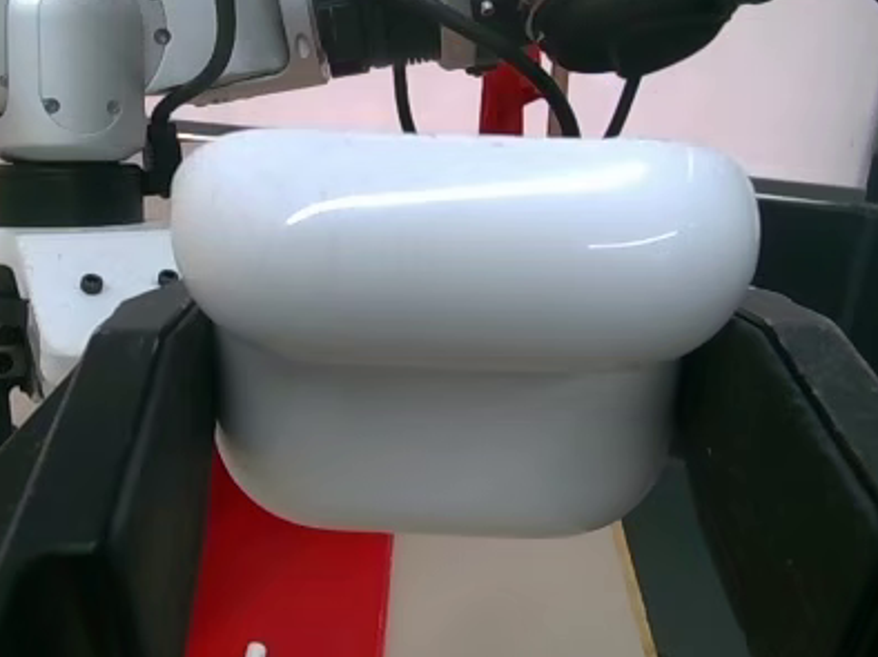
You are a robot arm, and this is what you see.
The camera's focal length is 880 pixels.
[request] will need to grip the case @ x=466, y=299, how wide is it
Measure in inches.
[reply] My estimate is 1.8 inches.
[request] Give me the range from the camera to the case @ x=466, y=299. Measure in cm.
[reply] Depth: 7.7 centimetres.
